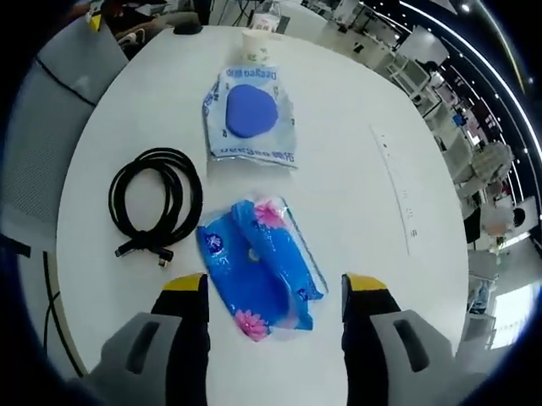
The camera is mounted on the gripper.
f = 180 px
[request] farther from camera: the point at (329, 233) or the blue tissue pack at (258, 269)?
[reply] the point at (329, 233)
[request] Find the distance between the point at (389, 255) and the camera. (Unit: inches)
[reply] about 9.3in
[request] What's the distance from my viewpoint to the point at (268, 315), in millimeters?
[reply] about 146mm
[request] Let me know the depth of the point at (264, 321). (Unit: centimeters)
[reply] about 14.4cm
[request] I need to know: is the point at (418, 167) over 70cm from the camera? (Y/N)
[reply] N
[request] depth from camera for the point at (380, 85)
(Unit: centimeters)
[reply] about 51.3cm
